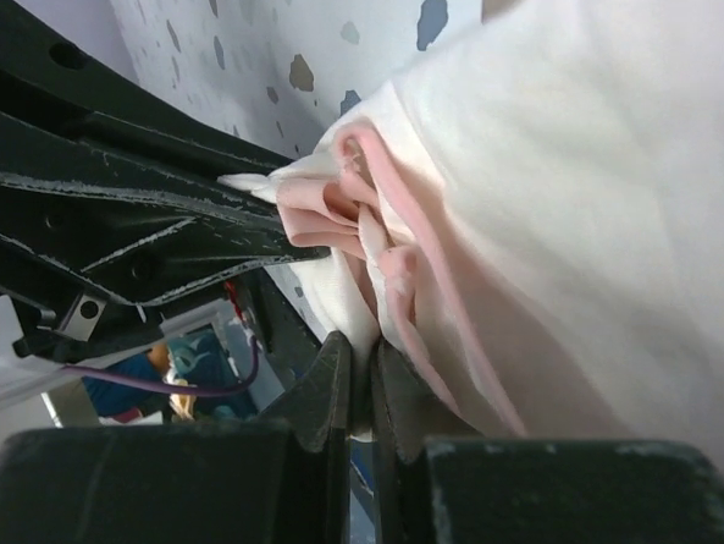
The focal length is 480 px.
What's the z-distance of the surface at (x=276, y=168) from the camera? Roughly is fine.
5 in.
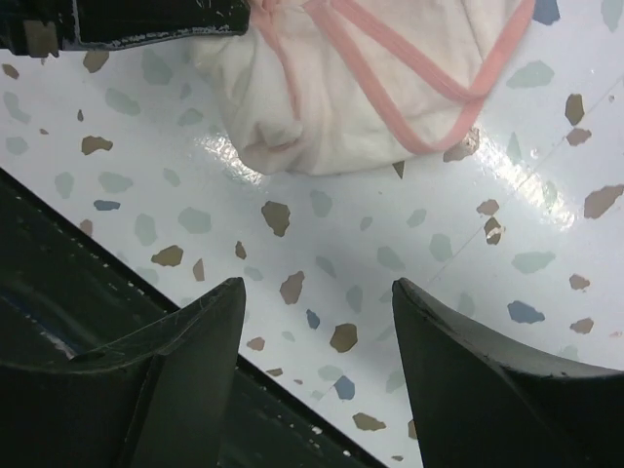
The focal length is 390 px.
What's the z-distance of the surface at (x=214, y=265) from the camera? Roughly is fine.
9 in.
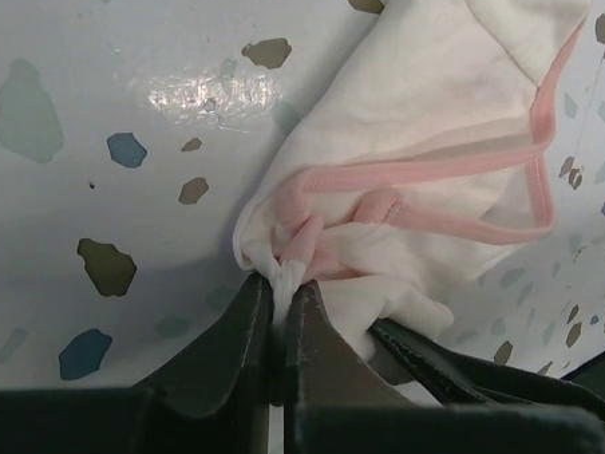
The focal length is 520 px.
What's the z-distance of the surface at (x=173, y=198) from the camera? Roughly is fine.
5 in.
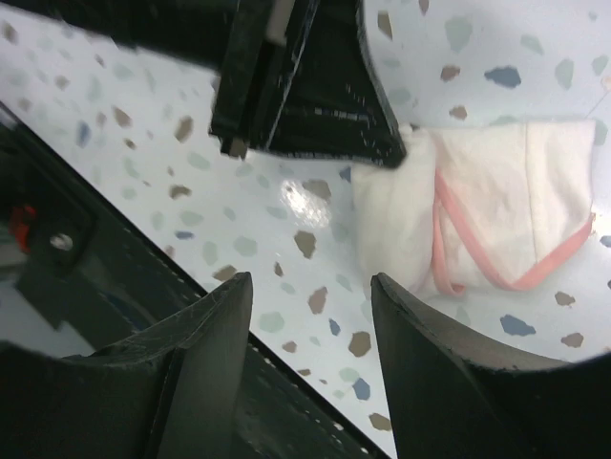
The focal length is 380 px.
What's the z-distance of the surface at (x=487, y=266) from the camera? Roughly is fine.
9 in.
